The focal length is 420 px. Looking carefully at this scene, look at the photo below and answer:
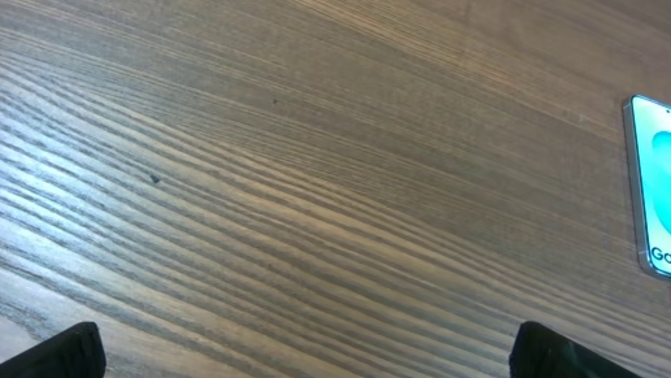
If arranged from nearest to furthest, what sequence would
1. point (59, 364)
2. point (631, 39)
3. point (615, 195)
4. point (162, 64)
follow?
point (59, 364) → point (162, 64) → point (615, 195) → point (631, 39)

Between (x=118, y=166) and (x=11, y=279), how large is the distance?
0.07m

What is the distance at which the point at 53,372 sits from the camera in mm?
73

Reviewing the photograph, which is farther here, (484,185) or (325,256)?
(484,185)

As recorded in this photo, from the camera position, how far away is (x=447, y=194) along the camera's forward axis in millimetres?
264

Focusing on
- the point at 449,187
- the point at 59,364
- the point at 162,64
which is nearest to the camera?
the point at 59,364

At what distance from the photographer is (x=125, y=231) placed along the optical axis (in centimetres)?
19.9

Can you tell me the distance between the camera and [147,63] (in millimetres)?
236

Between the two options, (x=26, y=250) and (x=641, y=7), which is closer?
(x=26, y=250)

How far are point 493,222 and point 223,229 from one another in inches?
6.45

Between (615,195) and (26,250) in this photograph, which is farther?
(615,195)

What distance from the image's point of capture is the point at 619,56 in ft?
1.21

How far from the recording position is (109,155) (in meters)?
0.21

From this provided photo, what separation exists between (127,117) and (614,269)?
1.024 ft

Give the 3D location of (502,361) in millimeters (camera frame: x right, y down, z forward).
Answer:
(91, 95, 233)

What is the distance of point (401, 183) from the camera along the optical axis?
0.26m

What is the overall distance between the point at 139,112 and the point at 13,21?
3.40 inches

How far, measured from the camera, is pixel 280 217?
226 millimetres

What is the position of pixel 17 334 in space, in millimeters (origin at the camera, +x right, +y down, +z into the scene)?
(-137, 62, 171)

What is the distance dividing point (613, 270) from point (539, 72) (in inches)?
6.03

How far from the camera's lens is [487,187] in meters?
0.28

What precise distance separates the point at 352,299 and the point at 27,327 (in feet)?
0.49

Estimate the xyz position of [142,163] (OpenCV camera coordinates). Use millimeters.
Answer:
(-101, -14, 214)
